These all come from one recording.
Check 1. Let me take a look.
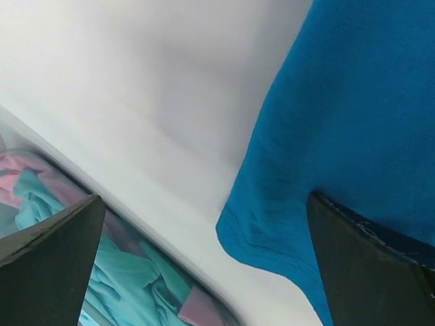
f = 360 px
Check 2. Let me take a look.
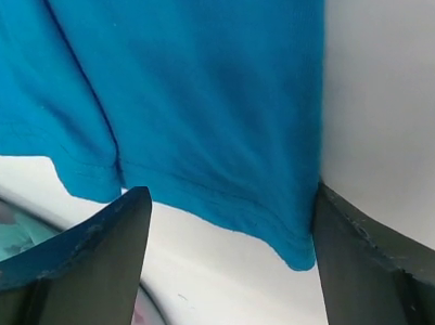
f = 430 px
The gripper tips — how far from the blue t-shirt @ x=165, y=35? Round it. 6 cm
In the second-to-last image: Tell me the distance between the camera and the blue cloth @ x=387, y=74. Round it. 10 cm
